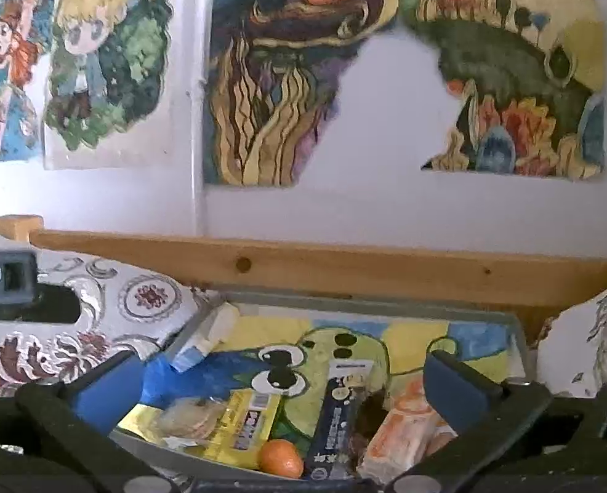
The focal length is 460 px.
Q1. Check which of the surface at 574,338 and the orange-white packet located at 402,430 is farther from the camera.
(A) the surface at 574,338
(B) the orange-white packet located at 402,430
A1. A

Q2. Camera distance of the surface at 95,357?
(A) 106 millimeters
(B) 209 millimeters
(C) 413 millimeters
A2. C

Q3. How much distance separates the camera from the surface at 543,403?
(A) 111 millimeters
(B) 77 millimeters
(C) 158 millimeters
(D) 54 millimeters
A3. B

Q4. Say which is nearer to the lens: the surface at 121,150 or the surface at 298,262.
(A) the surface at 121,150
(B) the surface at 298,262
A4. B

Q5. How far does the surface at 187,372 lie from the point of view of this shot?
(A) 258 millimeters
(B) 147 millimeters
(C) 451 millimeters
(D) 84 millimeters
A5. C

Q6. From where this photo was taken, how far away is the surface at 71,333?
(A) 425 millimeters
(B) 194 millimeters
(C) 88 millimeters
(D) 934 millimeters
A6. A

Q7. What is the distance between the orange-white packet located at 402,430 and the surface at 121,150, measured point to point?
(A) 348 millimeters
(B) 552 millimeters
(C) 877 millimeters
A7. B

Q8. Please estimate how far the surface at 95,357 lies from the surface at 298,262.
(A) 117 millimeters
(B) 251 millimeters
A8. B

